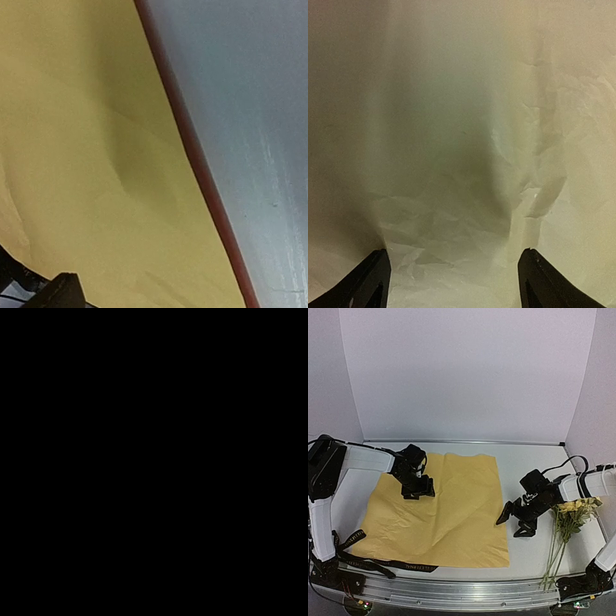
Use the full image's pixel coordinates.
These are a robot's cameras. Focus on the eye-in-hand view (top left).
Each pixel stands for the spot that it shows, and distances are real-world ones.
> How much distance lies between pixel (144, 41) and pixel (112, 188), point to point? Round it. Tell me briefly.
roughly 0.07 m
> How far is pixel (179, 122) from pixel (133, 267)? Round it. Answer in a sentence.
They're about 0.12 m apart.
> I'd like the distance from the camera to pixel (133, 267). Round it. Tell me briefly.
Close to 0.18 m.
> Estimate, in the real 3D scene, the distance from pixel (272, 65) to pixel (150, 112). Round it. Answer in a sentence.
My estimate is 0.04 m.
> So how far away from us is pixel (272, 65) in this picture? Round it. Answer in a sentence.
It's about 0.06 m away.
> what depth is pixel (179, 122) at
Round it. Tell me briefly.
Approximately 0.09 m.
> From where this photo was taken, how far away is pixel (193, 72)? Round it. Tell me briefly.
Roughly 0.07 m from the viewpoint.
